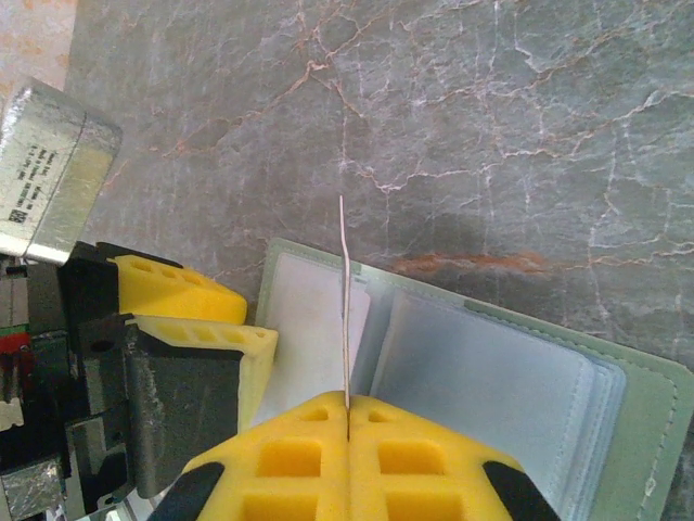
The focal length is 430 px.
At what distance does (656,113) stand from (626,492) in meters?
0.092

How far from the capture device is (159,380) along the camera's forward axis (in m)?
0.128

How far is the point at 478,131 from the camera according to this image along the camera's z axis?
0.438 ft

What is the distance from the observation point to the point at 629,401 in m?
0.102

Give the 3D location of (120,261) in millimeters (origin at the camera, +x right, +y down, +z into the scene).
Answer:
(-97, 2, 176)

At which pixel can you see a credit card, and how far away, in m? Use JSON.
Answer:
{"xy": [304, 326], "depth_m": 0.180}

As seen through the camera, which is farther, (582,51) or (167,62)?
(167,62)

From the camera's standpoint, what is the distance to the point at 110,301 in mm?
168

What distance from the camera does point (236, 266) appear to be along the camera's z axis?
0.220 metres

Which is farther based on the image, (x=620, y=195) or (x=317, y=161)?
(x=317, y=161)

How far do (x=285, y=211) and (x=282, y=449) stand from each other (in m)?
0.137

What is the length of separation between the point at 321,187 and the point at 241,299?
7.0 cm

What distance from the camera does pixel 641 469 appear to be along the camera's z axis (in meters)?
0.100

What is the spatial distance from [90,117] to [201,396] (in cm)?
9.0

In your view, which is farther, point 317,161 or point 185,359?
point 317,161

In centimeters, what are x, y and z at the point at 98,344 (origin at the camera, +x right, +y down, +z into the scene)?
(-7.5, 2.6, 12.5)

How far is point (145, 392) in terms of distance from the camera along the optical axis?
0.126 metres

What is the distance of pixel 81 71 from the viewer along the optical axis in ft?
1.450
